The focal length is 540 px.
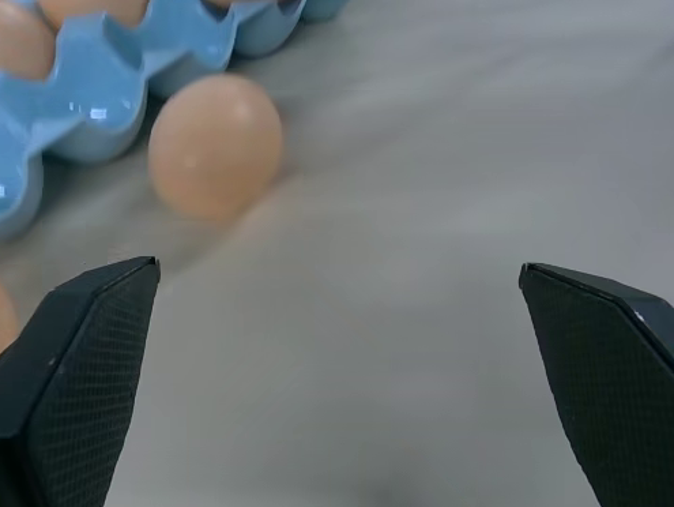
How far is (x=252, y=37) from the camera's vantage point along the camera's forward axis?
23.5cm

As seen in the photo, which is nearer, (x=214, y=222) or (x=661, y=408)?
(x=661, y=408)

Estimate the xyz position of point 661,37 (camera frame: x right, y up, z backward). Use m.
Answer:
(0.153, 0.102, -0.259)

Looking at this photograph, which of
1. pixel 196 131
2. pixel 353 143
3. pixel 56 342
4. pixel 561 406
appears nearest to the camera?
pixel 56 342

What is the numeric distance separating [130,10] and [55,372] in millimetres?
211

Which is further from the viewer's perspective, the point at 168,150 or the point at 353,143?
the point at 353,143

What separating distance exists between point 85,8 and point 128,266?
17.6cm

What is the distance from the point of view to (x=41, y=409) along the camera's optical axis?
5.7cm

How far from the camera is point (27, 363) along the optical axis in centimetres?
6.1

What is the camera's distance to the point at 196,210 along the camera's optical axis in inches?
6.76

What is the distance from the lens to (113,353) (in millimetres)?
76

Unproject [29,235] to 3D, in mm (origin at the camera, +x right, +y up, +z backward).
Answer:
(-116, 7, -195)

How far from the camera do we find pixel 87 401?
0.07m

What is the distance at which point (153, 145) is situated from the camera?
0.544 feet

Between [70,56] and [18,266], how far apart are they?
8.4 centimetres

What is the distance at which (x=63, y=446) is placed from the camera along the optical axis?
0.06 meters

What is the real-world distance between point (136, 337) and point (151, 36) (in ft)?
0.60

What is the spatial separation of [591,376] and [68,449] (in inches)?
2.86

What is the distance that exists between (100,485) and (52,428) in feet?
0.06

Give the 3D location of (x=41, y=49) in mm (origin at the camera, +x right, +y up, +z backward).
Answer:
(-118, 81, -204)

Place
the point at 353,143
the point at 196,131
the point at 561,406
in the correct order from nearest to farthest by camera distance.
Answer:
1. the point at 561,406
2. the point at 196,131
3. the point at 353,143

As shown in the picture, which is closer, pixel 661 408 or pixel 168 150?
pixel 661 408

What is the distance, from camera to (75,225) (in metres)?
0.20
